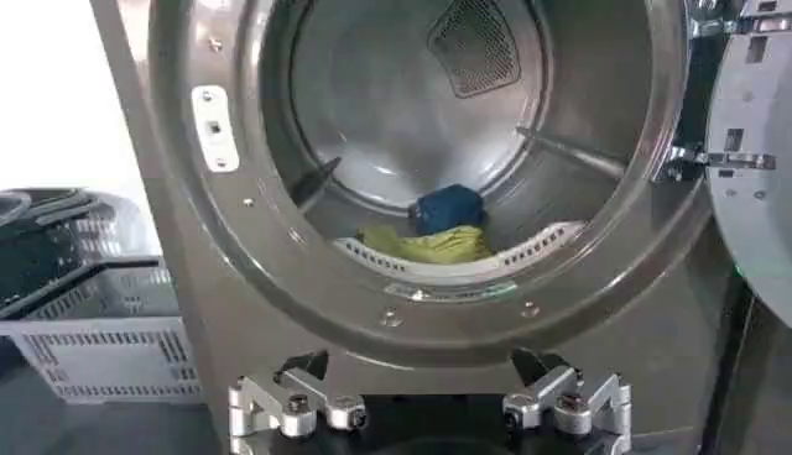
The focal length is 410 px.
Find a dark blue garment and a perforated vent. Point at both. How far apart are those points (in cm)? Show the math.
Dark blue garment: pixel (449, 209), depth ≈ 10.8 cm
Perforated vent: pixel (472, 40), depth ≈ 10.8 cm
Difference across the image ≈ 4.5 cm
Depth difference = 10.8 - 10.8 = 0.0 cm
Total distance = √(difference across the image² + depth difference²) = √(4.5² + 0.0²) = 4.5 cm
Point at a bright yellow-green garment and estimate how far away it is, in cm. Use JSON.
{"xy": [458, 245], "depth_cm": 8.5}
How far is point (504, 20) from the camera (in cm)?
10.5
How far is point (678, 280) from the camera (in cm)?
5.0
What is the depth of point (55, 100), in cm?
11.5
